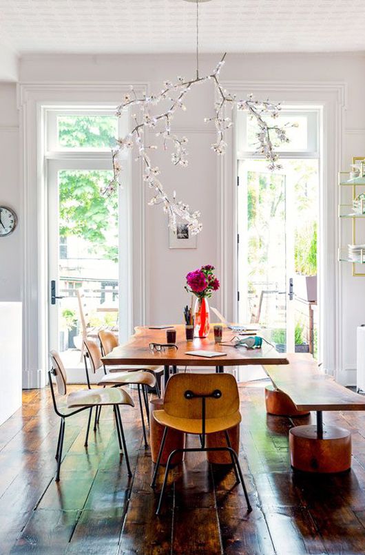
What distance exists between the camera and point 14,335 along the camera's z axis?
5.11 metres

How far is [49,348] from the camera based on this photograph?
623cm

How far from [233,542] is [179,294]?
354cm

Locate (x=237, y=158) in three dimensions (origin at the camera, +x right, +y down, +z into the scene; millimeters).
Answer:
(551, -1195, 6090)

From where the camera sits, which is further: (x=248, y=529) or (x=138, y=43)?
(x=138, y=43)

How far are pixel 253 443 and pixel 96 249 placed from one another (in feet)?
9.54

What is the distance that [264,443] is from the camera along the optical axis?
4.17 meters

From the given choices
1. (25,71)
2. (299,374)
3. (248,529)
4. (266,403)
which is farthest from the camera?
(25,71)

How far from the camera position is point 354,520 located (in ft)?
9.54

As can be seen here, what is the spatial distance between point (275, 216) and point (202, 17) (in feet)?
6.89

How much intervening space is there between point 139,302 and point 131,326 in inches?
9.8

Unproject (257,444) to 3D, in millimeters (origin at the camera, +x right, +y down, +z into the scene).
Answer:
(513, 1147, 4156)

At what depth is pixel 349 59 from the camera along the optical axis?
6.01m

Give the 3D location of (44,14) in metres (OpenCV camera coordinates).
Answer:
(-1.14, -2.16, 4.98)

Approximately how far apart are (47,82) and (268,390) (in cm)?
364

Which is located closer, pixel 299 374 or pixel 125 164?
pixel 299 374

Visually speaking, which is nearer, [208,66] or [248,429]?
[248,429]

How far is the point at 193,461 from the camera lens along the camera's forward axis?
3.81 meters

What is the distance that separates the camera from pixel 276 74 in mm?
6016

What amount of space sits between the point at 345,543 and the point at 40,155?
4.65m

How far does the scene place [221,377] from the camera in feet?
9.77

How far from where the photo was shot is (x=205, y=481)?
135 inches

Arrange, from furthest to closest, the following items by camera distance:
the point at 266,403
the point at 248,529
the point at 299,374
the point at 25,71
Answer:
the point at 25,71 > the point at 266,403 > the point at 299,374 > the point at 248,529
